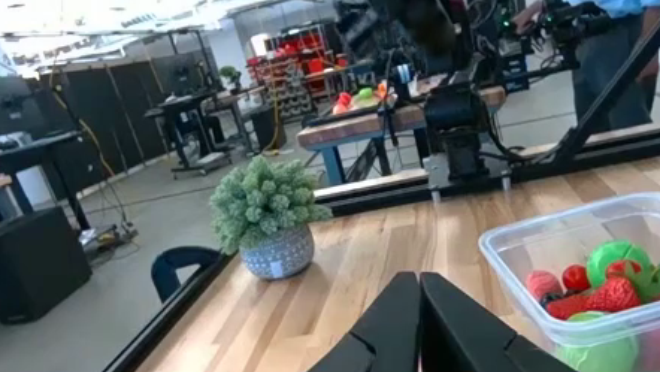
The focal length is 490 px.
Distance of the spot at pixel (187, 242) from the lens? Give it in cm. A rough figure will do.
359
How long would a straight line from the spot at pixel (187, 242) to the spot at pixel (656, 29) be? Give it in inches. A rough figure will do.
133
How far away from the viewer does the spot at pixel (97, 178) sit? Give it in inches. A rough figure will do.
183
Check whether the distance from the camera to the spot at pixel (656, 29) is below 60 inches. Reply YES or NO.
YES
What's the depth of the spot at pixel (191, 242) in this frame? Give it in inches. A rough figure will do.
140
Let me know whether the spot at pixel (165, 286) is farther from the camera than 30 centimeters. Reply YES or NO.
YES
